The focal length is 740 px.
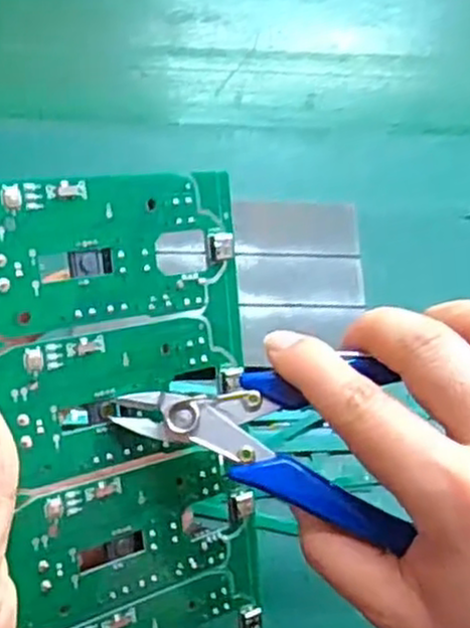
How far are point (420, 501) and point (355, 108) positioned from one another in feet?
1.071

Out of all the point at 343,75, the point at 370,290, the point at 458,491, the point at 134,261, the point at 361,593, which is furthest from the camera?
the point at 343,75

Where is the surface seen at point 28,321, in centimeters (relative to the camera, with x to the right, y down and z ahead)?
(-6.3, 0.2, 22.2)

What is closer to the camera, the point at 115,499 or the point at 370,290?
the point at 115,499

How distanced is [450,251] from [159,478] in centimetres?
24.0

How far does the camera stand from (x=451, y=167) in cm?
44.5

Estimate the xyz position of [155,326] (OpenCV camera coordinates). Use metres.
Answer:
(-0.027, 0.004, 0.251)

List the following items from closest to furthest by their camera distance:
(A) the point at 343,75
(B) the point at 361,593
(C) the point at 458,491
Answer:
1. (C) the point at 458,491
2. (B) the point at 361,593
3. (A) the point at 343,75

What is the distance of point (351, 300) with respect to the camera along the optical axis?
38.7 cm

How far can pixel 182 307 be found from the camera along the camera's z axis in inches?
10.09

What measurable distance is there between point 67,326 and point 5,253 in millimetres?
30

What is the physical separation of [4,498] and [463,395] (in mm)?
130

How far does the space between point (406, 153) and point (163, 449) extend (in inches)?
10.46

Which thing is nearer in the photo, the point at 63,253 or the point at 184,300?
the point at 63,253

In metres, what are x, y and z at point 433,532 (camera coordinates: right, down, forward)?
(0.053, 0.058, 0.197)

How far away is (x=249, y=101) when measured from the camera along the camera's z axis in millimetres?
461

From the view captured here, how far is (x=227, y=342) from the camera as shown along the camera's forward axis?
0.271m

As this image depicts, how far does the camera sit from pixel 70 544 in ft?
0.766

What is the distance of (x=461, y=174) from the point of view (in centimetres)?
44.4

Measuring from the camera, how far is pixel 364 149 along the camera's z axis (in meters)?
0.440

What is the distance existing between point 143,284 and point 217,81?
255mm

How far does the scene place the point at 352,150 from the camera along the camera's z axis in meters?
0.438
